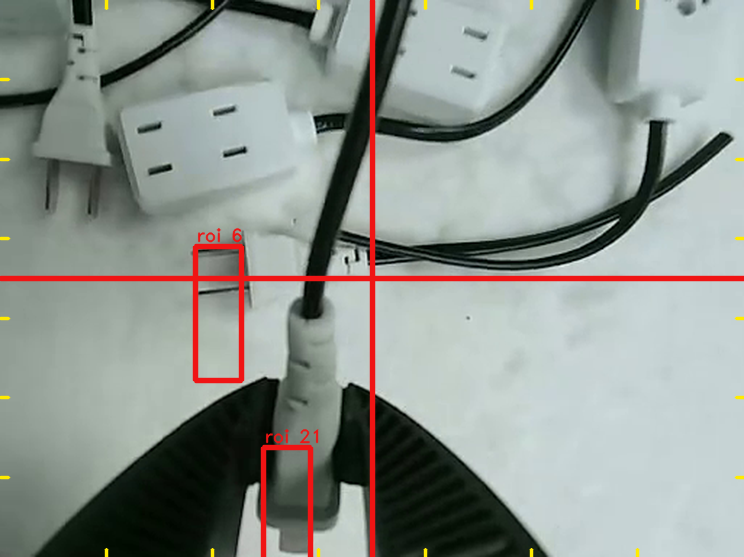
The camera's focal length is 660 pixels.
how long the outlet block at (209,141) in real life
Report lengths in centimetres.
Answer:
5.6 cm
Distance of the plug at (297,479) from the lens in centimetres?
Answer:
12.4 cm
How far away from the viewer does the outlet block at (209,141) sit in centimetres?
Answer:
18.7 cm
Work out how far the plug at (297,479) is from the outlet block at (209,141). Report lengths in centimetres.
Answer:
10.5 cm
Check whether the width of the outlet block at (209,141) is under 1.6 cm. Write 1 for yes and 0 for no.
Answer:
0
